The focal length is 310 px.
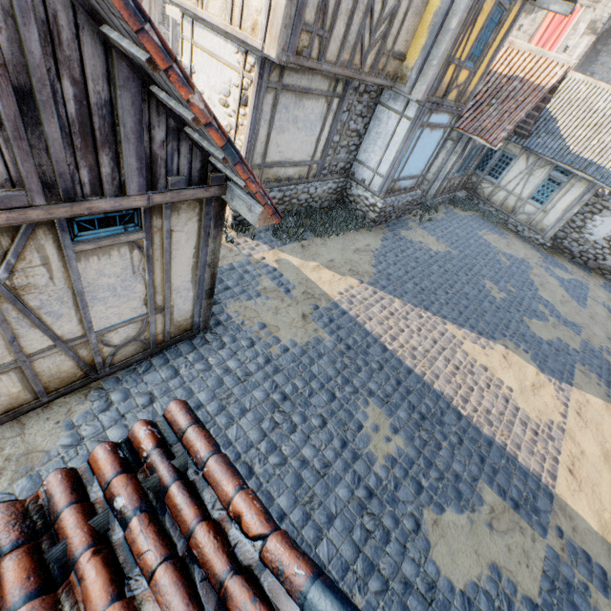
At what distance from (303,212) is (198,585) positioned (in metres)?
9.66

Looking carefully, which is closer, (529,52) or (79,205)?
(79,205)

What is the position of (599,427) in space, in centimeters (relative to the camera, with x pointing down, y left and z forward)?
(296, -715, 744)

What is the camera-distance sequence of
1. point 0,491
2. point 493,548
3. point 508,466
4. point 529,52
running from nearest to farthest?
point 0,491
point 493,548
point 508,466
point 529,52

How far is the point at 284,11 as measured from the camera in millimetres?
5285

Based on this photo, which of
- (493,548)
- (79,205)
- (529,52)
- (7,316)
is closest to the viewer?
(79,205)

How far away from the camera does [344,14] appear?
6.09 metres

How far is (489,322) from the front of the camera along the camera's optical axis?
9.23m

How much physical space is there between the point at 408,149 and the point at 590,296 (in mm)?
10650

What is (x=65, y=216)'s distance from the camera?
8.55 feet

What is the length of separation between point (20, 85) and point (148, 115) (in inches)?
32.6

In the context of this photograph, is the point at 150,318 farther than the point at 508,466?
No

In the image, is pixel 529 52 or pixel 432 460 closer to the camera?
pixel 432 460

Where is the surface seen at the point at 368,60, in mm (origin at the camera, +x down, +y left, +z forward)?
(-5893, -1505, 7352)

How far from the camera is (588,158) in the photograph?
1365cm

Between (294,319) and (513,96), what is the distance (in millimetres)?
12762

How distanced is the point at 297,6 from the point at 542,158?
14.8 meters

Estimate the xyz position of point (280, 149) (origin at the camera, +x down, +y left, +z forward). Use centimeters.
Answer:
(-411, 67, 805)

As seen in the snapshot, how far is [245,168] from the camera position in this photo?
2.83 meters

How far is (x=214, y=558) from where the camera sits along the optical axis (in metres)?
1.15

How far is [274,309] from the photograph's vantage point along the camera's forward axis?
22.5 ft

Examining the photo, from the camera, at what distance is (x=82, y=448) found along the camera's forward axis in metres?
4.03

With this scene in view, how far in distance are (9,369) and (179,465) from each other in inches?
136
